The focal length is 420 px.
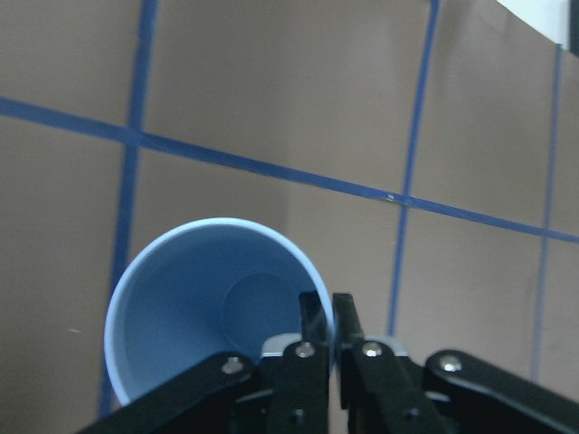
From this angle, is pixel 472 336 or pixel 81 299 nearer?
pixel 81 299

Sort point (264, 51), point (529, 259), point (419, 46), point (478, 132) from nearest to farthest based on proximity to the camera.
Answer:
point (264, 51), point (419, 46), point (478, 132), point (529, 259)

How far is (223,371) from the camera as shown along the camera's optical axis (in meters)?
0.106

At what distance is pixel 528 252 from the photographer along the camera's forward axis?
47.8 centimetres

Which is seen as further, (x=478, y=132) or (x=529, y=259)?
(x=529, y=259)

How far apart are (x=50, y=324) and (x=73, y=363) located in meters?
0.030

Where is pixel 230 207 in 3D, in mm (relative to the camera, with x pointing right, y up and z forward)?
(-47, 6, 301)

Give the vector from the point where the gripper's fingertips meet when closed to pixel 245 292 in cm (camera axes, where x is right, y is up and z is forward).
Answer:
(-4.1, -0.6, 8.4)

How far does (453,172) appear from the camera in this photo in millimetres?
423

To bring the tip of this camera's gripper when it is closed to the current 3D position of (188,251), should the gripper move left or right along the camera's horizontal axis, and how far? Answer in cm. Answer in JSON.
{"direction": "left", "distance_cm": 6.0}

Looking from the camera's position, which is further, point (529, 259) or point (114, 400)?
point (529, 259)

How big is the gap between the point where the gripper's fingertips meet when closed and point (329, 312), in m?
0.011

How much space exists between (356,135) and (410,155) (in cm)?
8.3

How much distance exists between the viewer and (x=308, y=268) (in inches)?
6.40

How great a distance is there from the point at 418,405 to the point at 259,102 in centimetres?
26.0

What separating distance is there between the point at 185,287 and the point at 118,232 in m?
0.101

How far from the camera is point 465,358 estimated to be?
108 mm

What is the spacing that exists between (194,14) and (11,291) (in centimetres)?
21.8

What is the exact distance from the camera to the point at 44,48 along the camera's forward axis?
268 mm

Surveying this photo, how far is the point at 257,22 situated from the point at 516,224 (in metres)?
0.348

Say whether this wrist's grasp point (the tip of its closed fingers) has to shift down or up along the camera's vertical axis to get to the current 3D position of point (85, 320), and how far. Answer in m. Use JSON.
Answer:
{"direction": "down", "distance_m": 0.029}

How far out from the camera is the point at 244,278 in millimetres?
241

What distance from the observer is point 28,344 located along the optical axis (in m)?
0.263

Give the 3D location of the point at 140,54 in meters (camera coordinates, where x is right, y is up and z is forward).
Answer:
(-0.106, 0.109, 0.286)

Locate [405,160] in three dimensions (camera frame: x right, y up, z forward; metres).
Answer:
(0.094, 0.048, 0.366)

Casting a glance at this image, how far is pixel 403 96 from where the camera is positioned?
36.2 centimetres

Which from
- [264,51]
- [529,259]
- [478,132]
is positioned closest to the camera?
[264,51]
